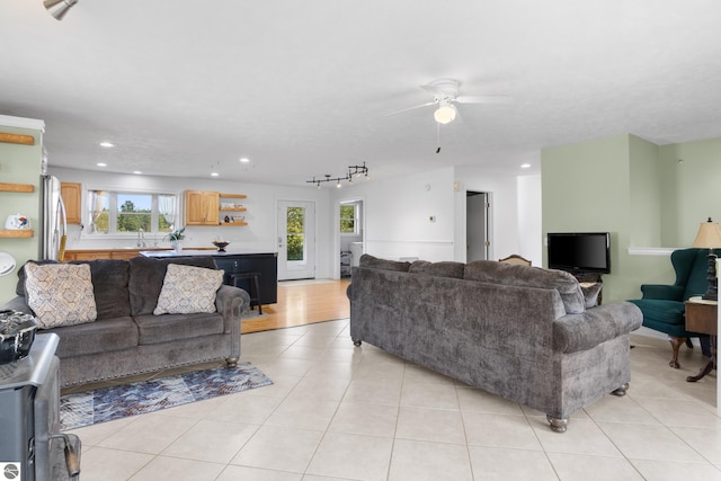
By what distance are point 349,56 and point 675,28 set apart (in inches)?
77.1

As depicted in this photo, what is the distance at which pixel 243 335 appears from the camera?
445 cm

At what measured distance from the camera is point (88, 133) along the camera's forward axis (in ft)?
15.1

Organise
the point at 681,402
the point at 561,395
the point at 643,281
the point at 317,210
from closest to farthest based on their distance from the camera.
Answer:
the point at 561,395, the point at 681,402, the point at 643,281, the point at 317,210

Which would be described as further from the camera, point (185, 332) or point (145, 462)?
point (185, 332)

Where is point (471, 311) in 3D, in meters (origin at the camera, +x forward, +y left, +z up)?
(2.75, -0.78, -0.50)

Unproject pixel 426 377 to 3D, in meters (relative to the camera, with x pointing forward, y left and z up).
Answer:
(3.16, -0.54, -1.12)

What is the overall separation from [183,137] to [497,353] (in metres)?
4.35

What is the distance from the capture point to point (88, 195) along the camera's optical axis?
736 centimetres

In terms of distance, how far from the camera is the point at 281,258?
30.8 ft

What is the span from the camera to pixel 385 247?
840 cm

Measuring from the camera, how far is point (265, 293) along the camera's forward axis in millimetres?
5844

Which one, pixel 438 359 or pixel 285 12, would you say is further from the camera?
pixel 438 359

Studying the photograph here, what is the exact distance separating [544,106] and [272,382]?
3445mm

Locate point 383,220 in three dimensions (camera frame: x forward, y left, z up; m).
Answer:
(8.43, -0.50, 0.44)

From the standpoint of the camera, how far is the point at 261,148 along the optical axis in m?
5.42

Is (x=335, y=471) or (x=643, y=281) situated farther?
(x=643, y=281)

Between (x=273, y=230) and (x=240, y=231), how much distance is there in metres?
0.77

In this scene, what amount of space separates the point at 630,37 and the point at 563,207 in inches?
126

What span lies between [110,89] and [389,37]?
2414mm

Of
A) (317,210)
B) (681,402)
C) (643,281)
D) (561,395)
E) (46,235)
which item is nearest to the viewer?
(561,395)

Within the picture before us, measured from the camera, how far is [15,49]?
8.28 feet

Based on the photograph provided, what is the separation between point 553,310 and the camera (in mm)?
2287
